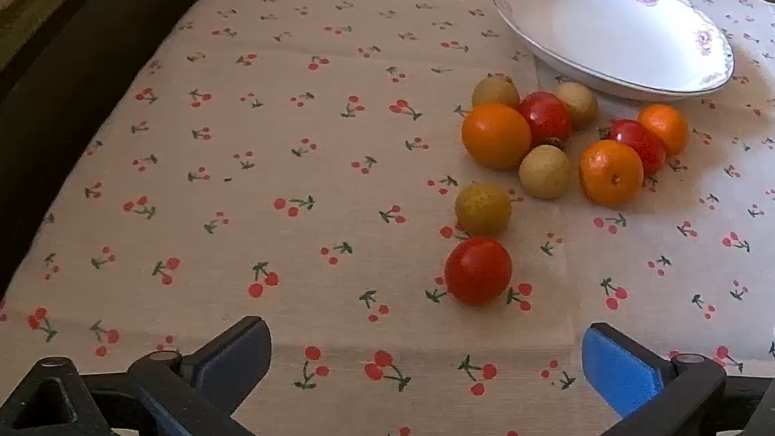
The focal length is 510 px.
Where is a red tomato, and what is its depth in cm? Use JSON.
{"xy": [478, 267], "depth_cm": 20.6}
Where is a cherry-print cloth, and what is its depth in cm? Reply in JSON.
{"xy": [282, 166], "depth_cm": 25.3}
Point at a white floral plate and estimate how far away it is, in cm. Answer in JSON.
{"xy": [606, 25], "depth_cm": 36.3}
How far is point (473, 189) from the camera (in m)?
0.232
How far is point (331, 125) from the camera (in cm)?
27.4
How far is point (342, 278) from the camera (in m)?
0.219
